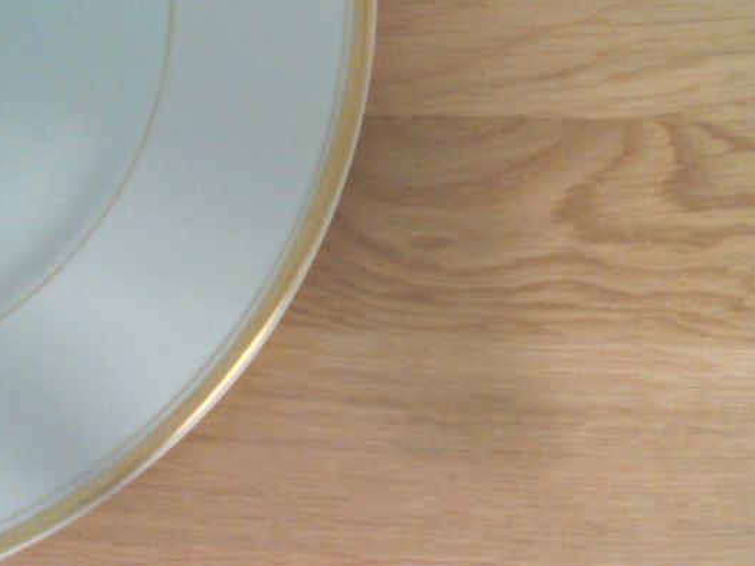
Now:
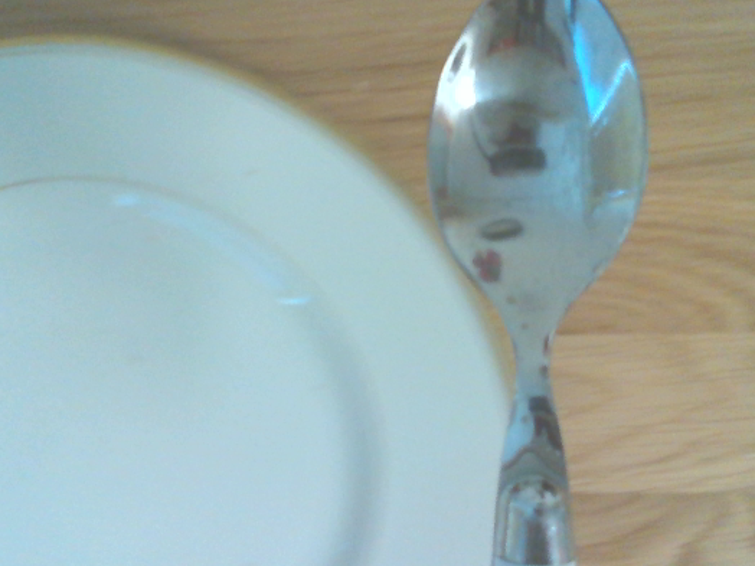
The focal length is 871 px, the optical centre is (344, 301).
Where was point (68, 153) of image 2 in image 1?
out of view
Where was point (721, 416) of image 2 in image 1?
[643, 22]
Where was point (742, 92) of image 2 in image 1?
out of view
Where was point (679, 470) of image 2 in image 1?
[580, 89]
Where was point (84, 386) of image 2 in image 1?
out of view
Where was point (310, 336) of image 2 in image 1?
out of view
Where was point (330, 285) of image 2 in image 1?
out of view
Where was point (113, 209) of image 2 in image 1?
out of view
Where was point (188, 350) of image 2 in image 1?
out of view
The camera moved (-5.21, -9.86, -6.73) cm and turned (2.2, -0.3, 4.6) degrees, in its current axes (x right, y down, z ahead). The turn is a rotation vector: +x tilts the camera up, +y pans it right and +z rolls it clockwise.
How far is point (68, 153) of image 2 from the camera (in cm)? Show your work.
Match in image 1: out of view, so can't triangulate
Estimated depth ≈ 27.0 cm
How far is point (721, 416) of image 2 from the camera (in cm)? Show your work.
Match in image 1: (643, 22)
Lens distortion: small
With the camera's turn undone = (643, 22) rotated by (-2.2, 0.3, -4.6) degrees = (623, 35)
Disparity in y = 35 − 416 = -381 px
Pixels from centre = 35 − 301 = -266 px
Depth = (focal length × move down − pixels from centre × move ahead) / disparity = (871 × (-9.86) − (-266) × (-6.73)) / (-381) = (-8588.06 − 1790.18) / (-381) = -10378.24 / (-381) = 27.2 cm
